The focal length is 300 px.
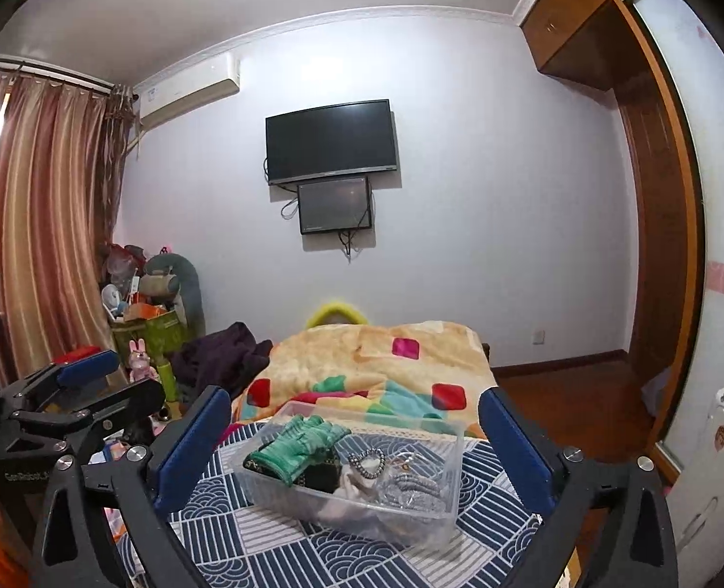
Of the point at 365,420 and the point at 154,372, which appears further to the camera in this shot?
the point at 154,372

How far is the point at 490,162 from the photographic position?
4.932 ft

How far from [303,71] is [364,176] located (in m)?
0.86

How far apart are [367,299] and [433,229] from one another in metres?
0.55

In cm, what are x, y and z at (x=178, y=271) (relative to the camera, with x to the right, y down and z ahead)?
(-116.8, -15.4, 165.5)

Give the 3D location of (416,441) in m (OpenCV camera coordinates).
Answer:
(0.084, 0.222, 0.412)

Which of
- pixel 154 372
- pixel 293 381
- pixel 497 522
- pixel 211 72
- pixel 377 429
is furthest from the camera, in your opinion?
pixel 211 72

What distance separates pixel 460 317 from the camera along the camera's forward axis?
1697 mm

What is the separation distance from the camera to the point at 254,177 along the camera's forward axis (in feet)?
5.37

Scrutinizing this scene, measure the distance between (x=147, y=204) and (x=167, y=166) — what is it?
0.33 meters

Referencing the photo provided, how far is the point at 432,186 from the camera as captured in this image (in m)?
1.56

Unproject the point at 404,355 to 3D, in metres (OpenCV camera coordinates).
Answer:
(0.126, 0.180, 0.868)

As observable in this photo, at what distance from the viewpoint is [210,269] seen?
1.76 meters

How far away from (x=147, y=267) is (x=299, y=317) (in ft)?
3.84

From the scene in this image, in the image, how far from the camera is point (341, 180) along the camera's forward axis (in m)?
1.53

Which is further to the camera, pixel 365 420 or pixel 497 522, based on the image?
pixel 365 420

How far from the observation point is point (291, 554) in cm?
21.9

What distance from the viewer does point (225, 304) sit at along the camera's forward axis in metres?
1.80

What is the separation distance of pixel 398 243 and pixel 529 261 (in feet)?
2.65

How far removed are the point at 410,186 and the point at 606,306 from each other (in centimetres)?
159.7

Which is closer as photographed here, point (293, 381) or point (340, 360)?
point (293, 381)

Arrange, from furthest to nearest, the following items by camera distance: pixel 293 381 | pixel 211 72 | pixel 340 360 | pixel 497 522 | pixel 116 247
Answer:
pixel 116 247 → pixel 211 72 → pixel 340 360 → pixel 293 381 → pixel 497 522

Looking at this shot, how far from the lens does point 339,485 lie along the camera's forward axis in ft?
0.94
